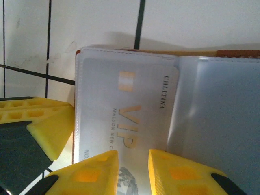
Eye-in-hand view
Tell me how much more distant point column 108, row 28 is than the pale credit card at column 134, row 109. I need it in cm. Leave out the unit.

2.3

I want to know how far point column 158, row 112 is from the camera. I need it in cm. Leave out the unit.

8.7

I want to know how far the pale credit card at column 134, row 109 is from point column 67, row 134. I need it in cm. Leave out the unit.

6.4

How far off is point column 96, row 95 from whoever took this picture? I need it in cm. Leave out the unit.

9.9

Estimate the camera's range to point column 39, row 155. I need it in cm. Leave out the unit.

10.7

